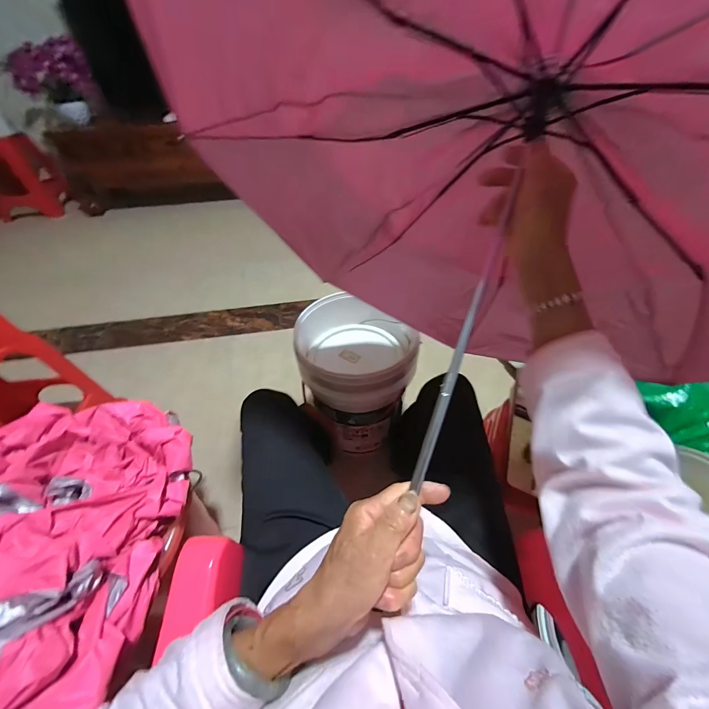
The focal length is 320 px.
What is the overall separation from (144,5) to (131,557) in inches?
27.42

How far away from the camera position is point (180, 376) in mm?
1136

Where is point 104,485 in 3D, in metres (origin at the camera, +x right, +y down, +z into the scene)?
(-0.459, 0.240, 0.592)

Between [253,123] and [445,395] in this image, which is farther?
[253,123]

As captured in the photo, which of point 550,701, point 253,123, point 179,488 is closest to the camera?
point 550,701

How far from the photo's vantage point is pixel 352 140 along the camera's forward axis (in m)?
0.504

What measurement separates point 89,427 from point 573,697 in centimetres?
75.4

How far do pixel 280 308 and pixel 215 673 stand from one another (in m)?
1.329

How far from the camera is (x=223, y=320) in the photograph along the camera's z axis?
1.413 metres

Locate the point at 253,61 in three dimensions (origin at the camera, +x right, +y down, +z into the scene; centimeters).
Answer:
(-12.9, -37.3, 41.1)

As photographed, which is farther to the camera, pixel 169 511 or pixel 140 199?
pixel 140 199

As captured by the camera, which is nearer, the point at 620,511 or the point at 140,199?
the point at 620,511

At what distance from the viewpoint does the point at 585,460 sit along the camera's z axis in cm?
26.6

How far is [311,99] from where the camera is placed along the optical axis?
1.485 ft

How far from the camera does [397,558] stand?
0.253 metres

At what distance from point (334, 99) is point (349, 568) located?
22.05 inches

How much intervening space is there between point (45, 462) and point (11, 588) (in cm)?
21.3

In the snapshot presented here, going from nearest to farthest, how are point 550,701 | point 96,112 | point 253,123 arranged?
1. point 550,701
2. point 253,123
3. point 96,112

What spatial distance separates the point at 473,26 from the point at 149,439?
2.583ft

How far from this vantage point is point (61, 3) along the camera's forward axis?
4.904 ft

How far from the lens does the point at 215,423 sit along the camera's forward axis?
107.3cm

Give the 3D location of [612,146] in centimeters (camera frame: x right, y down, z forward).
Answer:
(30.5, -24.7, 38.2)

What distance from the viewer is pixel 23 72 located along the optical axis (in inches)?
62.49
